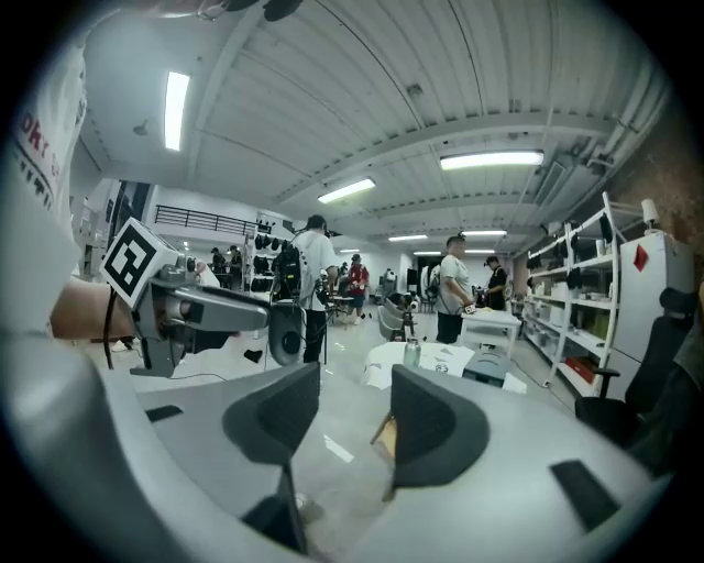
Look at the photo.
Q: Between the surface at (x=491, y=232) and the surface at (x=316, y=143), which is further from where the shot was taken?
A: The surface at (x=491, y=232)
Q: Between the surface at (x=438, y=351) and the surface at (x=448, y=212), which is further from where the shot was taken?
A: The surface at (x=448, y=212)
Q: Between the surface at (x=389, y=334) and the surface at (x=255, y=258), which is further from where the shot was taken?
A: The surface at (x=255, y=258)
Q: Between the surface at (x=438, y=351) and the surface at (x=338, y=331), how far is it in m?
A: 2.57 m
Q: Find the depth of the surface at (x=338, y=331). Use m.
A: 3.19 m
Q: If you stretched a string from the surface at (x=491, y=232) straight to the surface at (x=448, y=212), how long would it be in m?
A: 1.26 m
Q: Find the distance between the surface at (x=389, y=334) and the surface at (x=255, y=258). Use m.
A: 2.69 m
